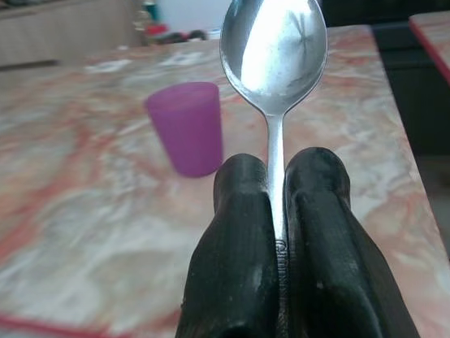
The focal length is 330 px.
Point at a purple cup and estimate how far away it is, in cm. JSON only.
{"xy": [185, 127], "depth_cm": 26.7}
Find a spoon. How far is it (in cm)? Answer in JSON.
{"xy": [274, 37], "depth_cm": 11.8}
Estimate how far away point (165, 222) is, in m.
0.253
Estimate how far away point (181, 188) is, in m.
0.288
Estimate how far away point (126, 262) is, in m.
0.224
